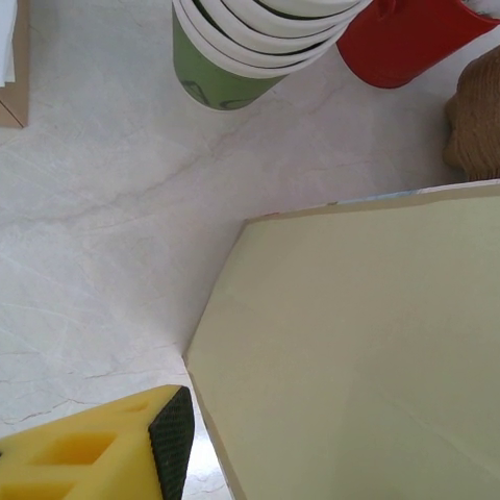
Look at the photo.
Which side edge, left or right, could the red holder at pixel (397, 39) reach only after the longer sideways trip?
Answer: Left
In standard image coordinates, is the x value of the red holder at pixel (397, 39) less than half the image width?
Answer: No
